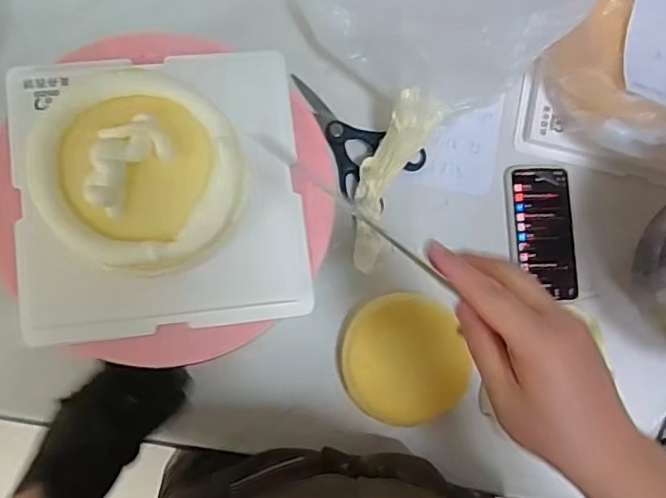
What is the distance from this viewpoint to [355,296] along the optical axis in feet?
2.052

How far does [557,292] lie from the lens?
2.193 ft

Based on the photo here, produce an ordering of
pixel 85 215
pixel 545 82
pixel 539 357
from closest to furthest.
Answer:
pixel 539 357 < pixel 85 215 < pixel 545 82

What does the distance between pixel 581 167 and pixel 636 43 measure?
5.85 inches

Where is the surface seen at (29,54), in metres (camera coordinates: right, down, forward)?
(-0.348, -0.224, 0.634)

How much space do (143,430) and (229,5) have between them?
498mm

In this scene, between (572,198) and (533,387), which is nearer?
(533,387)

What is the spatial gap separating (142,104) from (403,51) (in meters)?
0.292

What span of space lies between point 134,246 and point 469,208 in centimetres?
41.0

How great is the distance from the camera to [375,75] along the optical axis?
24.06 inches

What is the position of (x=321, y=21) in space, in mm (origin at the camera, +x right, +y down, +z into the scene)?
(-12, -252, 610)

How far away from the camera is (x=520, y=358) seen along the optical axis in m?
0.336

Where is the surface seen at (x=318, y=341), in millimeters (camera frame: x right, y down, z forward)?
(-16, 105, 627)

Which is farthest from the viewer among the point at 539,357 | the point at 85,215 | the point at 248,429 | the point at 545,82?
the point at 545,82

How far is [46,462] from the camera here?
0.454m

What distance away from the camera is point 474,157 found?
2.206 feet

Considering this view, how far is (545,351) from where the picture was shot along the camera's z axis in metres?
0.331

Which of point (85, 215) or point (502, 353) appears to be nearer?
point (502, 353)

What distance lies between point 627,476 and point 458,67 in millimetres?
414

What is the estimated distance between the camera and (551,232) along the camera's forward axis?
2.204 feet

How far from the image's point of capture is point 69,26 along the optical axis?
0.652 m

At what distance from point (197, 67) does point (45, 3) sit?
0.305m

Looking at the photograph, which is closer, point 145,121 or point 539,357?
point 539,357
